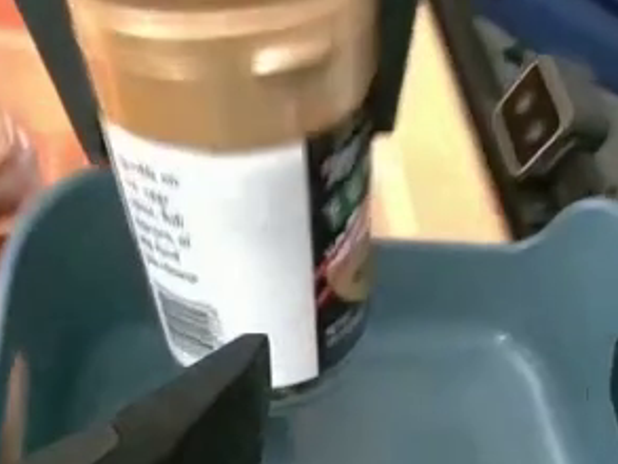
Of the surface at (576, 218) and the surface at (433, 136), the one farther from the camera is the surface at (433, 136).
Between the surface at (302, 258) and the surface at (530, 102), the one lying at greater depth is the surface at (530, 102).
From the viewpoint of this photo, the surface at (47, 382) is 7.6in away.
